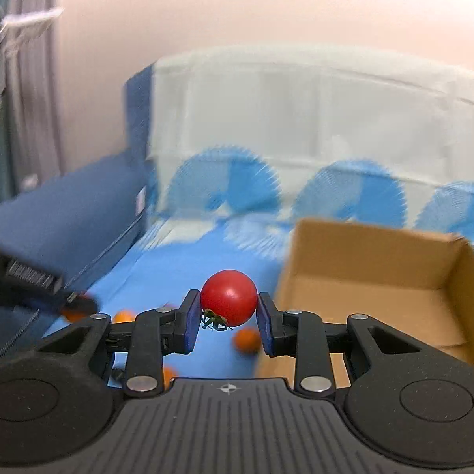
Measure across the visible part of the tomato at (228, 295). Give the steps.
Actual size ≈ 2.9 cm
Edges: (225, 270), (232, 328)
Size in the image = √((232 − 225)² + (328 − 270)²) = 58 px
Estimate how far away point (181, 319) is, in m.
0.10
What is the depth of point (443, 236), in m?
0.37
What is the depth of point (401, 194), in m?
0.59
